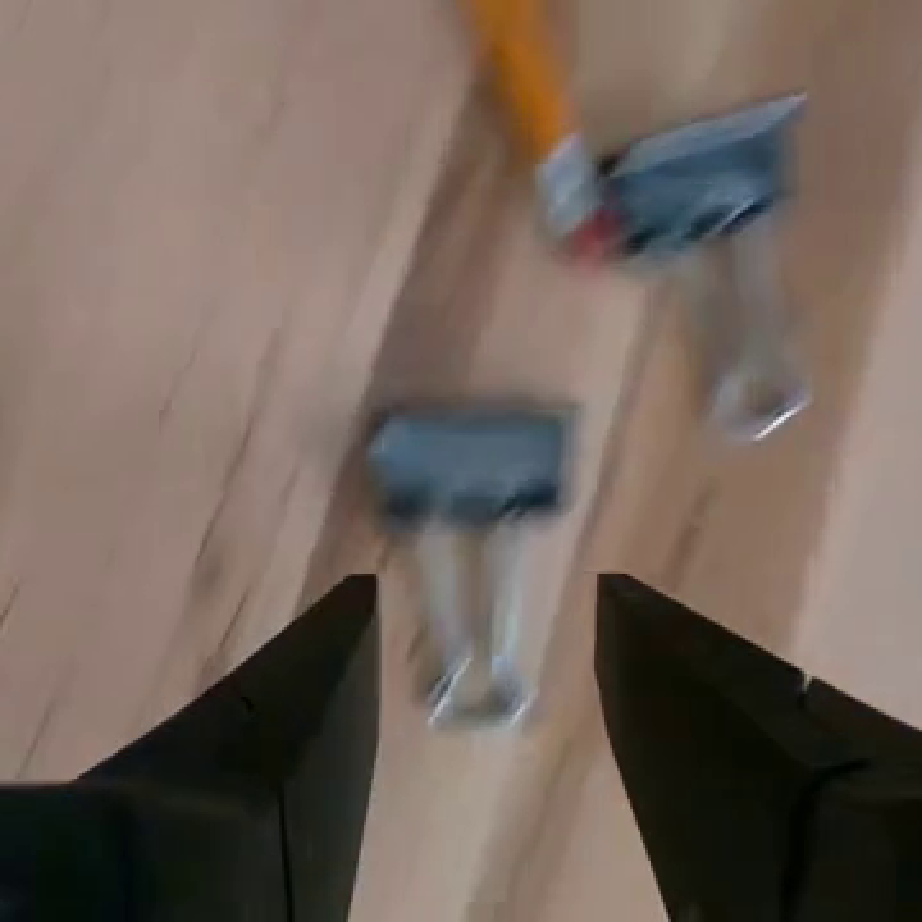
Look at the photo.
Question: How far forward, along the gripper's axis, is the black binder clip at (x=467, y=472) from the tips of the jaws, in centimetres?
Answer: 3.5 cm

